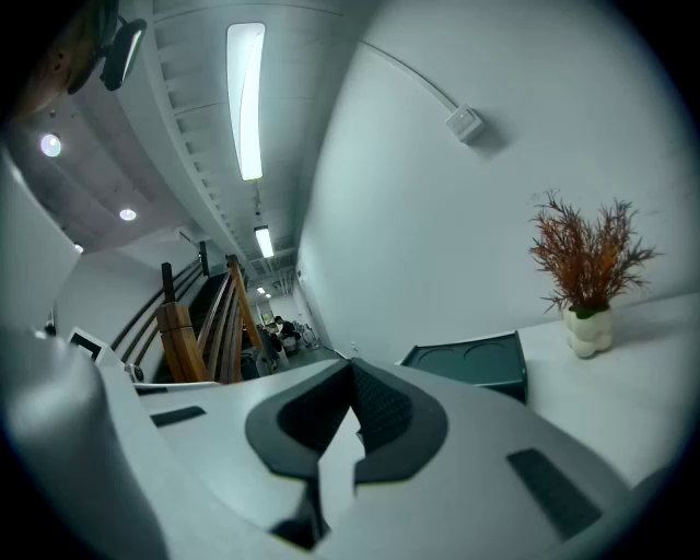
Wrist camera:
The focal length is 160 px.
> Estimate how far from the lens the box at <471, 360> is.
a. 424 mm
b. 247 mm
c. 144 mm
b. 247 mm
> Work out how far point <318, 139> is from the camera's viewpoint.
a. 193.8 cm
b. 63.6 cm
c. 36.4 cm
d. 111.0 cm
d. 111.0 cm
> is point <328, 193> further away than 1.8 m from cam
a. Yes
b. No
b. No
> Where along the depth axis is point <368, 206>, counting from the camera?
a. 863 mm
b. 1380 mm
a. 863 mm
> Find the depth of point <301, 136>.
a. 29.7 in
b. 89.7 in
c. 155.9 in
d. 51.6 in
d. 51.6 in
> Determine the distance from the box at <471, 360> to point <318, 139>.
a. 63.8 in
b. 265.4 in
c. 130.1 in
a. 63.8 in
